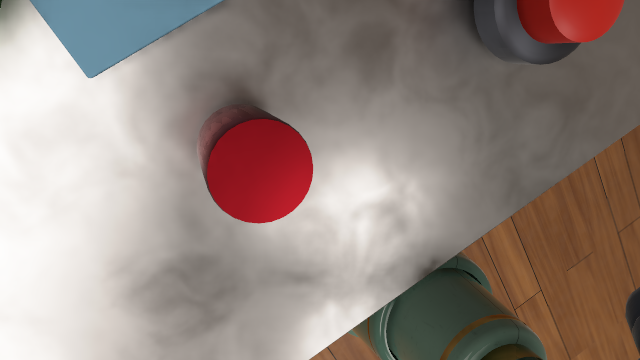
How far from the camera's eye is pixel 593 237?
1.796 meters

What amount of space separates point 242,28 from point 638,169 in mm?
1922

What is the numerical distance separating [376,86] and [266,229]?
146mm

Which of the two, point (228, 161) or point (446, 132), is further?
point (446, 132)

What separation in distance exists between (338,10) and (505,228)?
1.479 meters

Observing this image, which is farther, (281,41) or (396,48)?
(396,48)

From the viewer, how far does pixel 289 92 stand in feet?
1.176

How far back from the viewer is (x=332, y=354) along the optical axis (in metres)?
1.560

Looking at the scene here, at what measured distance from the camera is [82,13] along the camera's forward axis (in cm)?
29.4

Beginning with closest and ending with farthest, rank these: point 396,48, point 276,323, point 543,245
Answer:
point 396,48 < point 276,323 < point 543,245

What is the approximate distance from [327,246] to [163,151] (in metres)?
0.155

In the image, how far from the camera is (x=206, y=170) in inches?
10.64

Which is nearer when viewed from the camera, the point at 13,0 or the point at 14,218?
the point at 13,0

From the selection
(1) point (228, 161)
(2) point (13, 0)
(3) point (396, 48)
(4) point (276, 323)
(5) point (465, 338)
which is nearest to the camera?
(1) point (228, 161)

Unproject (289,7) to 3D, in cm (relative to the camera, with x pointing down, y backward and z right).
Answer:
(-12.6, -34.3, -2.2)

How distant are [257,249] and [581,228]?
173.4cm

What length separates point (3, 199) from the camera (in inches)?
12.47

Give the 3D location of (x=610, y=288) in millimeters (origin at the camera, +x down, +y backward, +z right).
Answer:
(439, -1895, 1177)

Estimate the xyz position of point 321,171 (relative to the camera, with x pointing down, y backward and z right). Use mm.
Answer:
(-7, -382, 1)

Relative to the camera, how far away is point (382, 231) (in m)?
0.414

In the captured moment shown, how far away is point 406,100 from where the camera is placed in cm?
39.0

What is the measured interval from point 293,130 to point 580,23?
21.9cm

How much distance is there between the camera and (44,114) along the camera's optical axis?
312 millimetres
